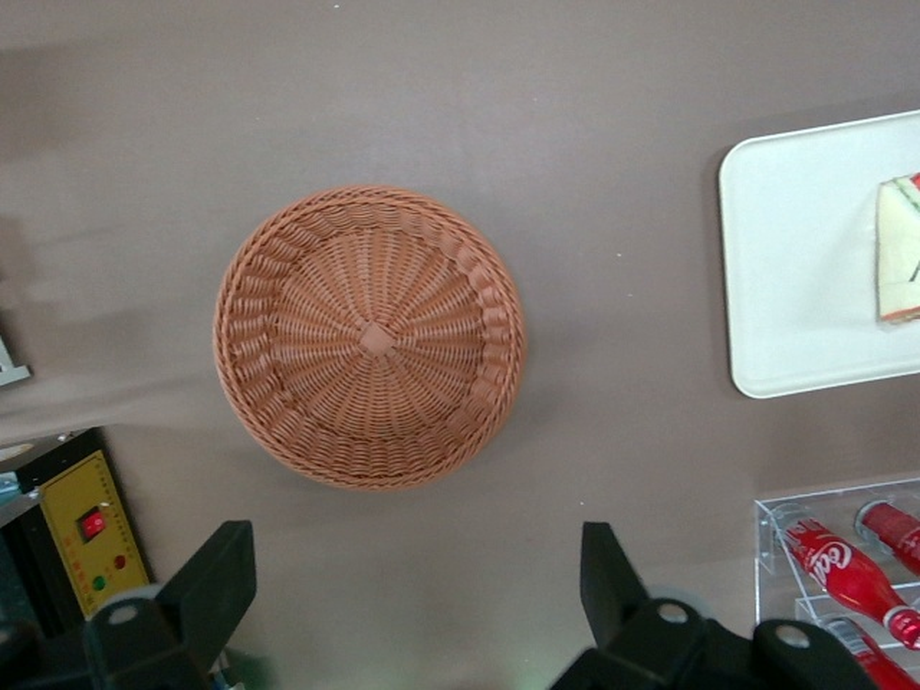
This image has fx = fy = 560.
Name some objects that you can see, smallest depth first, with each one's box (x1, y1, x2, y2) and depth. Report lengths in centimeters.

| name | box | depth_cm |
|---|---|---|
| red soda bottle | [772, 503, 920, 650] | 52.1 |
| black and yellow machine | [0, 428, 150, 637] | 52.5 |
| white rectangular tray | [720, 111, 920, 398] | 55.9 |
| round wicker basket | [214, 187, 526, 490] | 56.7 |
| clear plastic container | [755, 480, 920, 680] | 65.2 |

